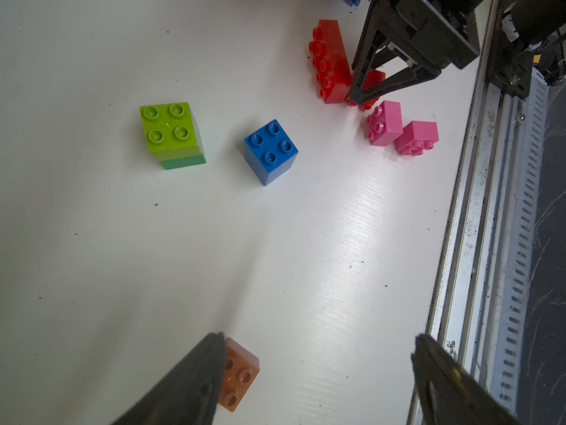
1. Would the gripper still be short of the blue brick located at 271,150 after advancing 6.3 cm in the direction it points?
yes
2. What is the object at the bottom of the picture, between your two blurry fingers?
An orange-brown toy brick
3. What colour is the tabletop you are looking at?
White
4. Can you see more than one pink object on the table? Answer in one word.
Yes
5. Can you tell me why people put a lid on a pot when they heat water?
A lid traps heat and steam, so the water boils sooner.
